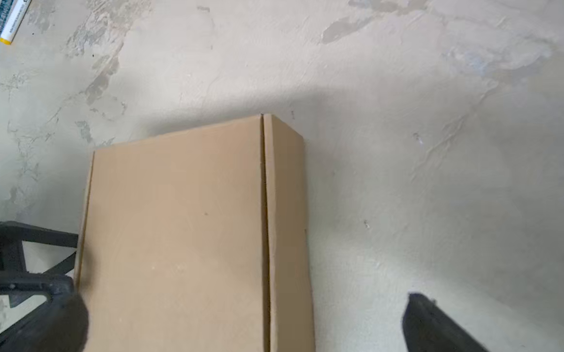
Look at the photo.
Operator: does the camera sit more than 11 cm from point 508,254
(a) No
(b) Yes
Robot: (b)
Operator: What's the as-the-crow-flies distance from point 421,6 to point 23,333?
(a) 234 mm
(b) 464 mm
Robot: (a)
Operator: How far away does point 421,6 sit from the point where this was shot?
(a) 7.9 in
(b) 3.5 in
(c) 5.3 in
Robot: (a)
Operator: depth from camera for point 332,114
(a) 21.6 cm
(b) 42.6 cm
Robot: (a)
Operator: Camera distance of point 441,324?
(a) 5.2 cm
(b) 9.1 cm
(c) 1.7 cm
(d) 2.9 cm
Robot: (b)
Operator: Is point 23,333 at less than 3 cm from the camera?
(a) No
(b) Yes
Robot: (a)
